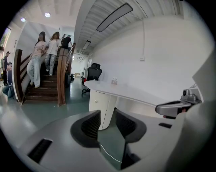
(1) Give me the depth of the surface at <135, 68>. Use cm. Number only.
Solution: 91.4
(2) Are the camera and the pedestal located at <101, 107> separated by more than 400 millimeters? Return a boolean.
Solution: True
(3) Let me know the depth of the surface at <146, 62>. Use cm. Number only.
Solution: 73.1
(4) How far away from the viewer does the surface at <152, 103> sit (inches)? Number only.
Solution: 12.3
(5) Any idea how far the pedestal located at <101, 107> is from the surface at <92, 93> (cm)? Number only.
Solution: 19.3
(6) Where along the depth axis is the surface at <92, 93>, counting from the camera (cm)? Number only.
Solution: 57.0
